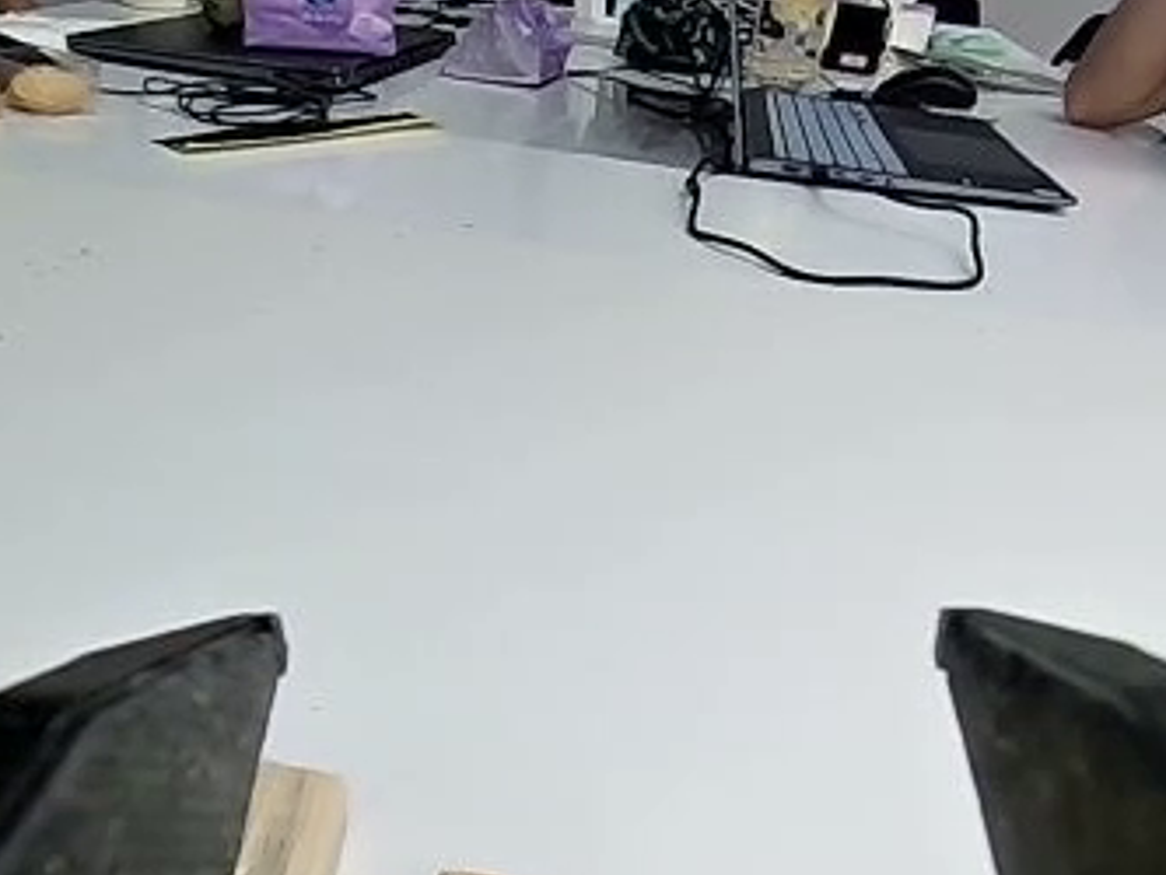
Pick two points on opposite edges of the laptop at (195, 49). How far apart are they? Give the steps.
Real size: about 25.5 cm
Edges: (68, 43), (431, 62)
Size in the image = sqrt((431 - 68)^2 + (62 - 43)^2) = 363 px
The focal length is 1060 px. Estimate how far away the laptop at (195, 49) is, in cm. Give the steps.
Depth = focal length * real size / size in the image = 1060 * 25.5 / 363 = 74.5 cm
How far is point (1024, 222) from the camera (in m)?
0.637
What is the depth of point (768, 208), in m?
0.585
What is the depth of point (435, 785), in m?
0.203
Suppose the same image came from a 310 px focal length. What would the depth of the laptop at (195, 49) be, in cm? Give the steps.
Depth = focal length * real size / size in the image = 310 * 25.5 / 363 = 21.8 cm
